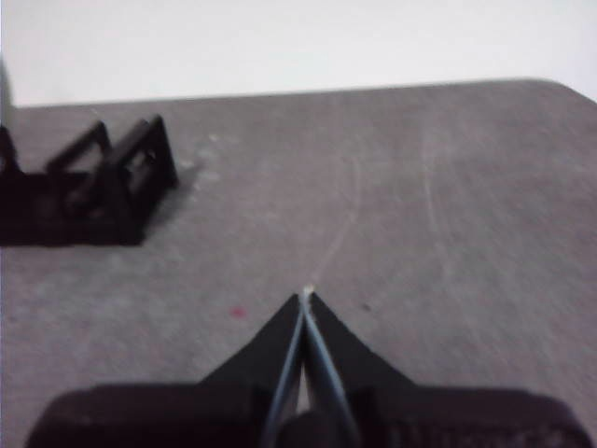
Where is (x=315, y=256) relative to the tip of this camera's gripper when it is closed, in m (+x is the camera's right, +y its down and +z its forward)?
(0.008, 0.001, 0.204)

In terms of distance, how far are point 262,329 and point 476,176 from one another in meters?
0.381

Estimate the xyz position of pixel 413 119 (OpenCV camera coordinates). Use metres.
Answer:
(0.147, -0.142, 0.576)

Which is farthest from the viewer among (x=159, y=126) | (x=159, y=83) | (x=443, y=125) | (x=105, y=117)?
(x=159, y=83)

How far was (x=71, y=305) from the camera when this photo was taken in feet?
1.000

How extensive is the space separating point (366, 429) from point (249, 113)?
0.615 m

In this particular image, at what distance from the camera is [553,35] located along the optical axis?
65.5 cm

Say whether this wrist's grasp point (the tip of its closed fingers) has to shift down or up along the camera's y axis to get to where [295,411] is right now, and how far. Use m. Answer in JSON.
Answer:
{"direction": "down", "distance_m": 0.025}

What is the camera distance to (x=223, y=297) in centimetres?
30.4

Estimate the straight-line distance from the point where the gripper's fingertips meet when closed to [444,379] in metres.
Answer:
0.144

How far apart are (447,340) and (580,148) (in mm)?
339

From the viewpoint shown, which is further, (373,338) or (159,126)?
(159,126)

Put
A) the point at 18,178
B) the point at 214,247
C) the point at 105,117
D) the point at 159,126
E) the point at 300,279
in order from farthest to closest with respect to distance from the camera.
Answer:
1. the point at 105,117
2. the point at 18,178
3. the point at 159,126
4. the point at 214,247
5. the point at 300,279

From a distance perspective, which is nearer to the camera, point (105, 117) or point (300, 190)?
point (300, 190)

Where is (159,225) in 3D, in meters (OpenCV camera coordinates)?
(-0.135, 0.003, 0.389)

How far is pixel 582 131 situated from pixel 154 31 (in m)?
0.622

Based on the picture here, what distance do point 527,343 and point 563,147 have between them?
0.310 meters

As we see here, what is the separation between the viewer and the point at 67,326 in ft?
0.944

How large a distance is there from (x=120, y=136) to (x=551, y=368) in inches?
22.07

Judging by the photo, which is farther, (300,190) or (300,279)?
(300,190)

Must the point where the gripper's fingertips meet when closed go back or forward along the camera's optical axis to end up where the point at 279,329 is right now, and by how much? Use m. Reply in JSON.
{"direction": "back", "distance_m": 0.032}

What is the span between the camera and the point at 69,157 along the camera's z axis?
0.372 m

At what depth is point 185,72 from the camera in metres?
0.699

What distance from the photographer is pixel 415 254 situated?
332 millimetres

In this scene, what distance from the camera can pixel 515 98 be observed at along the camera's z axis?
622 millimetres

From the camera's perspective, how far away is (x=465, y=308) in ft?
0.923

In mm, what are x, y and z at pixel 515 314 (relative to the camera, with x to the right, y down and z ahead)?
(136, 59, 275)
